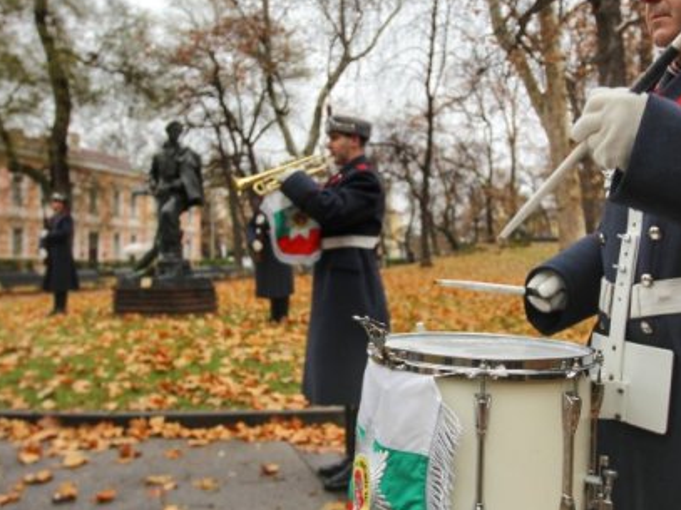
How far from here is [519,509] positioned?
5.09 feet

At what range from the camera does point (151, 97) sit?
28609mm

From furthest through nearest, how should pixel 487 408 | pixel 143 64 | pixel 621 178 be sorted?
pixel 143 64 → pixel 487 408 → pixel 621 178

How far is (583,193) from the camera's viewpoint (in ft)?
55.7

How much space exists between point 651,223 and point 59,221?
13.4 meters

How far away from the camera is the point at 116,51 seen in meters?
28.4

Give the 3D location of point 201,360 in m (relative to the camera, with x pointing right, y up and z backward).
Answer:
(-1.54, -1.17, -8.13)

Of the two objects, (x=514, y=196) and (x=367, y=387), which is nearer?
(x=367, y=387)

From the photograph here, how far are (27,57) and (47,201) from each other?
689 cm

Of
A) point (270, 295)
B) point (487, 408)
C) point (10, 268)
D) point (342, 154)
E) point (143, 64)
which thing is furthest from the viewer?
point (10, 268)

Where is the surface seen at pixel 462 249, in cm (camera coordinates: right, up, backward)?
(778, 32, -4536)

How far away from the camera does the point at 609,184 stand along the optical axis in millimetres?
1381

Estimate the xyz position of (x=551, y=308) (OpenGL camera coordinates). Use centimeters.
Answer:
(58, -15, -195)

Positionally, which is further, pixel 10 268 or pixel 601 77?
pixel 10 268

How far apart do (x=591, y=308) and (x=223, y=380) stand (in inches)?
222

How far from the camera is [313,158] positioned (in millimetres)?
5126

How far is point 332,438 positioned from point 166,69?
25.2m

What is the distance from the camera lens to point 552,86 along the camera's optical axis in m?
14.7

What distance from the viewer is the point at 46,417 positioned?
6243 millimetres

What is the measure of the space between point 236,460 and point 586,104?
4562mm

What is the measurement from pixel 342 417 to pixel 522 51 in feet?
31.3

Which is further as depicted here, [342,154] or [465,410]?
[342,154]

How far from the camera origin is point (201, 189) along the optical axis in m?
13.6
